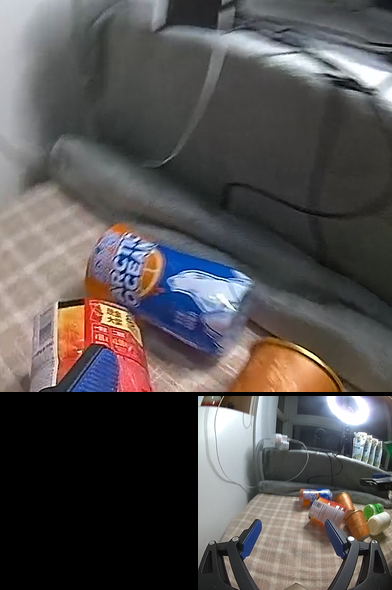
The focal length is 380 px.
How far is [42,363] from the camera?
0.612 feet

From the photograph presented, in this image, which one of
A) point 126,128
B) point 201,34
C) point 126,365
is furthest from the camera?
point 126,128

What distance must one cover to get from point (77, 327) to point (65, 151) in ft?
0.89

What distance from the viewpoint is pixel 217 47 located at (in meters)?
0.29

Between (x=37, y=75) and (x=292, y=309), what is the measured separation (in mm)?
411

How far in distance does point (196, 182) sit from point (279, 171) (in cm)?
10.5

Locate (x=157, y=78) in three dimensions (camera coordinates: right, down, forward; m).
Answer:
(-0.040, -0.113, 0.358)

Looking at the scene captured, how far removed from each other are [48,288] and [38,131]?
248 millimetres

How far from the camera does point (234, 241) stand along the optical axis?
318 millimetres

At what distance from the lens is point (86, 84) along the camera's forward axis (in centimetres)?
44.5

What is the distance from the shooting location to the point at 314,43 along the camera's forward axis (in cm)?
27.7

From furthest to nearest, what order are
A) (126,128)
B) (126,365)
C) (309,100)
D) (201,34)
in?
(126,128), (201,34), (309,100), (126,365)

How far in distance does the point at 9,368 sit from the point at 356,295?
0.28m

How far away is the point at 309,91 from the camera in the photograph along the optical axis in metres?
0.24

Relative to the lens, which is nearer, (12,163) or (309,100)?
(309,100)

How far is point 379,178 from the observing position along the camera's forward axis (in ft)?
0.74

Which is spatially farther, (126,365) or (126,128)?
(126,128)

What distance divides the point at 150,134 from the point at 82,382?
1.089ft

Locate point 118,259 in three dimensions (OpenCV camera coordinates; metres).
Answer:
(-0.059, 0.046, 0.278)

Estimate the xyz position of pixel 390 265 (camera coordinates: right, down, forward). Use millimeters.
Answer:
(137, 48, 241)

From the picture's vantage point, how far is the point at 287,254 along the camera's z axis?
0.30m

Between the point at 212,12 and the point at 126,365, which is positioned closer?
the point at 126,365

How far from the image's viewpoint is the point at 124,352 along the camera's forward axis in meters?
0.21
